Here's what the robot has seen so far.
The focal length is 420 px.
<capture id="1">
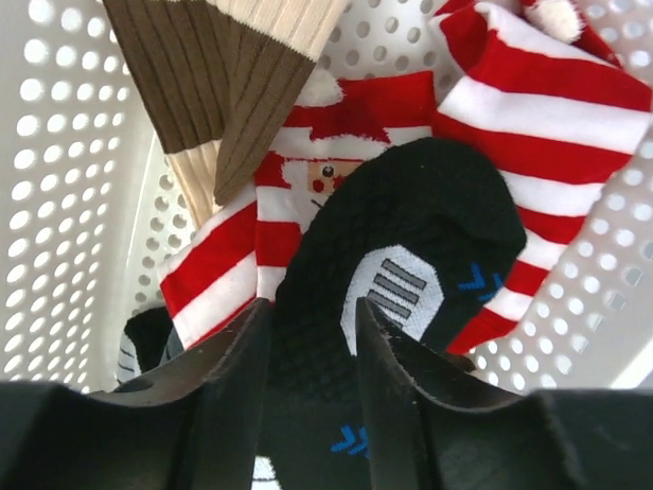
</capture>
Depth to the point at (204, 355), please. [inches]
3.5
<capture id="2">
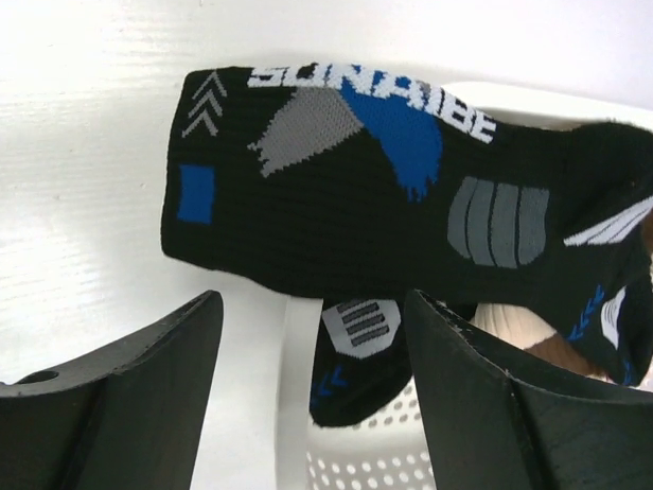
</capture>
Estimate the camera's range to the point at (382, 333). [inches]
9.1
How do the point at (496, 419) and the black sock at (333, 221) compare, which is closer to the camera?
point at (496, 419)
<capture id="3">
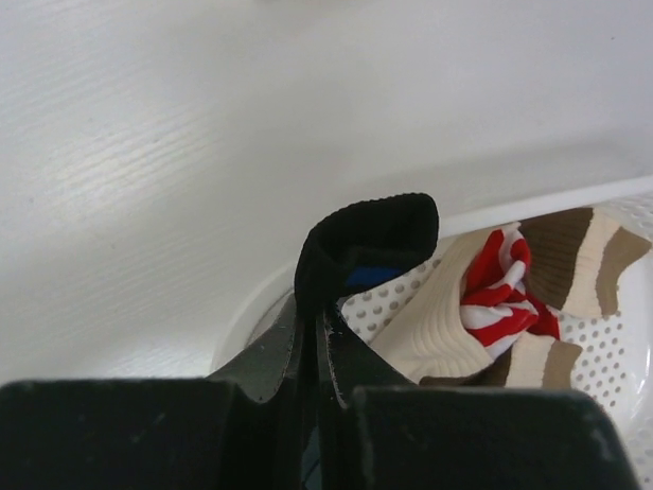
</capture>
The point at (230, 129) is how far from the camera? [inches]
9.9
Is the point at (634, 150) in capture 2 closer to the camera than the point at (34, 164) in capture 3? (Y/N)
Y.
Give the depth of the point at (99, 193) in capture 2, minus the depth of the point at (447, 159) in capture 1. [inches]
1.6
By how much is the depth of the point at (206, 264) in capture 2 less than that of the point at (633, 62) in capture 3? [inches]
6.3
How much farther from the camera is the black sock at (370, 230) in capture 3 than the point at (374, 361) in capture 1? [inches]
1.7
